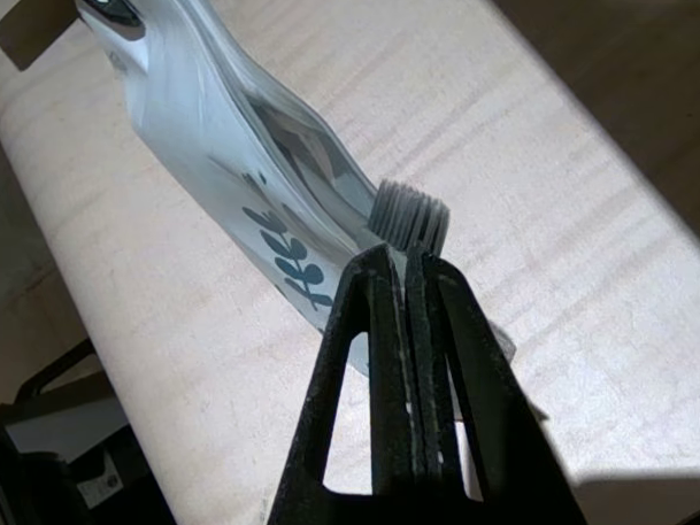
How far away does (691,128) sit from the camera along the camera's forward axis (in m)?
0.25

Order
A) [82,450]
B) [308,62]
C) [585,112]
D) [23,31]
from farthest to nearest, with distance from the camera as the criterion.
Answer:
[82,450] > [23,31] > [308,62] > [585,112]

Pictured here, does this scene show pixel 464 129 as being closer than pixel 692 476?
No

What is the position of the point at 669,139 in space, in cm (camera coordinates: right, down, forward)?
(10.6, -4.1, 25.0)

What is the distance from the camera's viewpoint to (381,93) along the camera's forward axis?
0.931 feet

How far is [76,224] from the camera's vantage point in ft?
1.01

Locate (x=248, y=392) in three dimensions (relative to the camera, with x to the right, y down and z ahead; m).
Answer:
(-0.036, 0.046, 0.263)

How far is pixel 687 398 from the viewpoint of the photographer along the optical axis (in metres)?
0.23

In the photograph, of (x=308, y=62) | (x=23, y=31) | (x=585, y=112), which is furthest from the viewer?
(x=23, y=31)

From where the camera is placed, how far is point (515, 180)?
260mm

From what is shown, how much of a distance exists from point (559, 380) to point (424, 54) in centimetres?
13.1

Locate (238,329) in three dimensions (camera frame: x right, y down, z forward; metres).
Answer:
(-0.041, 0.024, 0.271)

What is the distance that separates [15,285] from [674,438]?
123.0 cm

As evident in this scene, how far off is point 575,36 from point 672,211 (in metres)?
0.07

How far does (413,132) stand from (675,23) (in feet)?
0.32

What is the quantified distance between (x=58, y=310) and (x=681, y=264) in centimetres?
112.6

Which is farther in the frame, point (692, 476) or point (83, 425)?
point (83, 425)

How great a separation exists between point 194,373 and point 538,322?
0.407 feet

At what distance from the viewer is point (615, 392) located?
0.23 meters

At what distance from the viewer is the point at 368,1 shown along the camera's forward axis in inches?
11.72

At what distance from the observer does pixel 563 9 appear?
0.27 meters

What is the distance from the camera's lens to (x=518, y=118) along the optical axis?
26.6 cm
